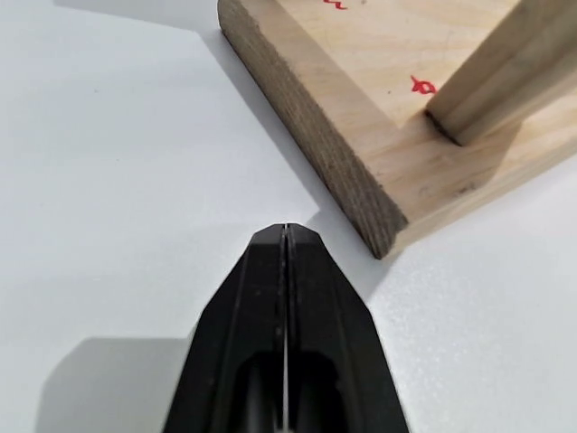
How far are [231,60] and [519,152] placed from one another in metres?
0.158

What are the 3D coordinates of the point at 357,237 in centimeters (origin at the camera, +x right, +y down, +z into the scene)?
(3.0, 0.9, 11.7)

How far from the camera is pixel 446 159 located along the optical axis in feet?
0.347

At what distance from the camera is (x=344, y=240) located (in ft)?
0.377

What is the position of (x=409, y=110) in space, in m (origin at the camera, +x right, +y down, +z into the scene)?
(0.051, -0.045, 0.118)

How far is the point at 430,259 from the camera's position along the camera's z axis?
0.115 m

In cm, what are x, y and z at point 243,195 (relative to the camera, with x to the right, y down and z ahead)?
(-2.0, -0.9, 12.0)

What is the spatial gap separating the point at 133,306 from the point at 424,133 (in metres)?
0.127

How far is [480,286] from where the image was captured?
113 mm

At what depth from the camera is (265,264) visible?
0.227ft

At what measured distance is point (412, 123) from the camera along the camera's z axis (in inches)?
4.50

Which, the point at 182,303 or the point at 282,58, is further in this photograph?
the point at 282,58

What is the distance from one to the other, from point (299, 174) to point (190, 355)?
0.093 meters

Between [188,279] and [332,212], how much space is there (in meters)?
0.065

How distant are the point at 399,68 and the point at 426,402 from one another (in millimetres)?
142

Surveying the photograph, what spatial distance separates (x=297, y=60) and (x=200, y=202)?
79 millimetres

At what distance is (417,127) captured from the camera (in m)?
0.113

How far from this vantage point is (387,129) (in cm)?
11.0

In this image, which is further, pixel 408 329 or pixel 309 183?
pixel 309 183

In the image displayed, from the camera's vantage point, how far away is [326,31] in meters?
0.145
